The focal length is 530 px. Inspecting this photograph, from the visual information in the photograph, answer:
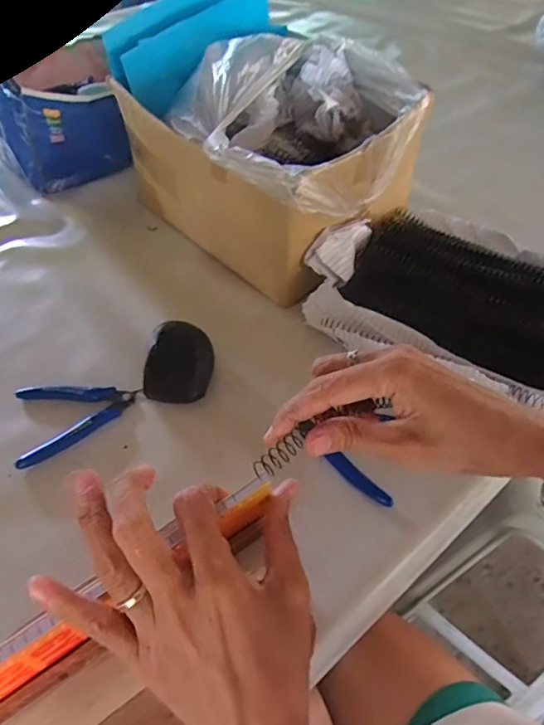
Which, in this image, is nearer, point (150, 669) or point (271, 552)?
point (150, 669)

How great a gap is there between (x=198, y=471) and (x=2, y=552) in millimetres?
163

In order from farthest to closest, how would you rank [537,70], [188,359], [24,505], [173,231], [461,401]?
[537,70]
[173,231]
[188,359]
[24,505]
[461,401]

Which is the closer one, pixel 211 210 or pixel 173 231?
pixel 211 210

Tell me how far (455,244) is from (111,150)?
0.451 metres

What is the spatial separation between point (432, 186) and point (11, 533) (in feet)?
2.066

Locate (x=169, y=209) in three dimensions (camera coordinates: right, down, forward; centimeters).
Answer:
(-12.2, -18.2, 62.6)

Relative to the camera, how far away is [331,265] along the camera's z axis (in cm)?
53.7

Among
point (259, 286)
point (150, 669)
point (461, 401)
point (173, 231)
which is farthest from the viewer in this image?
point (173, 231)

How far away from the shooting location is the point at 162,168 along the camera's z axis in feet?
1.855

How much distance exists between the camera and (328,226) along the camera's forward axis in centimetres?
54.4

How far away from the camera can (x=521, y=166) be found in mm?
721

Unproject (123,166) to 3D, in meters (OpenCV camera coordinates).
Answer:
(-0.202, -0.266, 0.715)

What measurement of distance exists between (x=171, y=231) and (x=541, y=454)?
0.504 meters

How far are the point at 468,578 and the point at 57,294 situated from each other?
100.1cm

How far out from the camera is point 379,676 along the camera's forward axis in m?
0.537

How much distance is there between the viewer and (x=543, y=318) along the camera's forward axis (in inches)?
19.32

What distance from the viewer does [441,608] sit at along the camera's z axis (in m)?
1.119

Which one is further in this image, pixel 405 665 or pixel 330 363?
pixel 405 665

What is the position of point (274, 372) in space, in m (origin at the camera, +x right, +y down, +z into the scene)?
(0.003, 0.009, 0.514)

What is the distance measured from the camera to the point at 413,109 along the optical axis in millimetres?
519

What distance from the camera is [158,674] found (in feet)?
0.814

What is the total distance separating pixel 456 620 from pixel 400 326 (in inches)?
34.33
